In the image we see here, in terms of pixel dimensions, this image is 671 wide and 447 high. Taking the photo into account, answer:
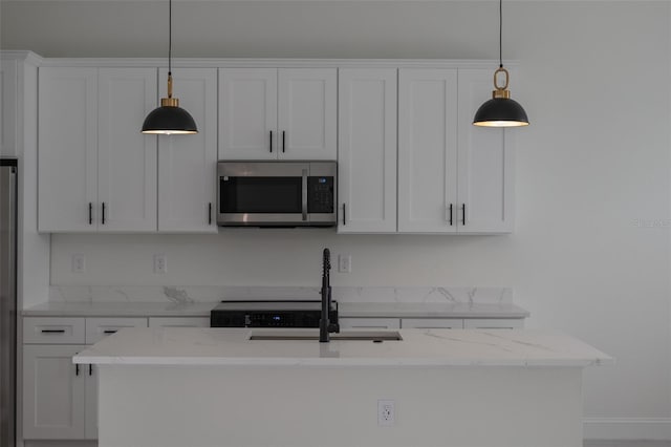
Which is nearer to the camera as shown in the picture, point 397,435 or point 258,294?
point 397,435

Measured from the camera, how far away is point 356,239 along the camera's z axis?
457 cm

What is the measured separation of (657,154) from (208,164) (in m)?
2.93

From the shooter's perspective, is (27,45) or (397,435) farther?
(27,45)

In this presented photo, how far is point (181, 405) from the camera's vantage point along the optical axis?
2.73m

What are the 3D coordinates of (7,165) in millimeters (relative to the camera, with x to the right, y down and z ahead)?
(-1938, -344, 4043)

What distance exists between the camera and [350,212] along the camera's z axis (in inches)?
168

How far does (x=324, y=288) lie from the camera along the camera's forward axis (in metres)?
2.87

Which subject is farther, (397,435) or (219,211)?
(219,211)

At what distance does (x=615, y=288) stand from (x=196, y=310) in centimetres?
274

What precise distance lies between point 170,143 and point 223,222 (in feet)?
1.97

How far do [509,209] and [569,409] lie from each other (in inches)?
67.6

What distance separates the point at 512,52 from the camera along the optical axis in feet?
14.9

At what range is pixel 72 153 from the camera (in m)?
4.23

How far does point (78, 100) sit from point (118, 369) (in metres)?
2.13

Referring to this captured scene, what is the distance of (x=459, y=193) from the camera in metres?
4.24

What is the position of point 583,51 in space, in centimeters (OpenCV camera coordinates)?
(165, -114, 454)

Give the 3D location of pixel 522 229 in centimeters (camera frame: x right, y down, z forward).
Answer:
(125, 4, 457)

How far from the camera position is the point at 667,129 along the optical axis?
4.51m

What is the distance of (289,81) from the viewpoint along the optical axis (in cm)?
423

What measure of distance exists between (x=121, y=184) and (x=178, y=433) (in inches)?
77.9
